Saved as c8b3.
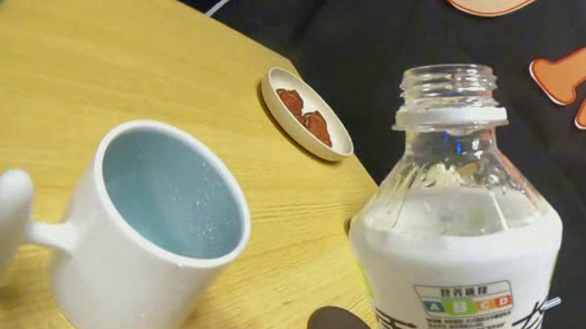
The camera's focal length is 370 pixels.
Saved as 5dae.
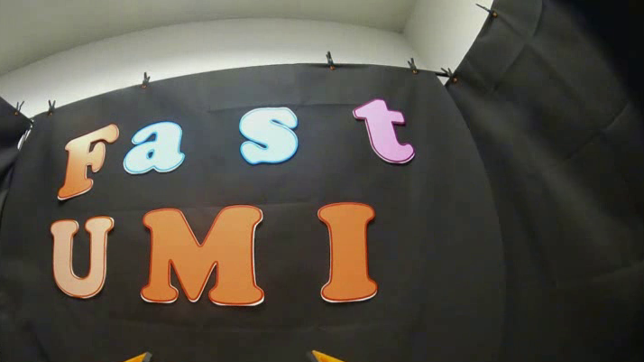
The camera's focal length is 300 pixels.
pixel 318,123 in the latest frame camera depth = 956 mm.
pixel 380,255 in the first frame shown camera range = 81 mm.
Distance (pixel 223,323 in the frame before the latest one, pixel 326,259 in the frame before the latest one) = 151 mm.
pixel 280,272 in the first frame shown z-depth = 310 mm.
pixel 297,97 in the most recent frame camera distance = 1022 mm.
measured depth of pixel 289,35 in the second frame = 1817 mm.
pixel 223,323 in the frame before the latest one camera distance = 234 mm.
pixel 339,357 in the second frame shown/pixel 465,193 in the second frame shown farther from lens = Pixel 465,193 in the second frame shown.
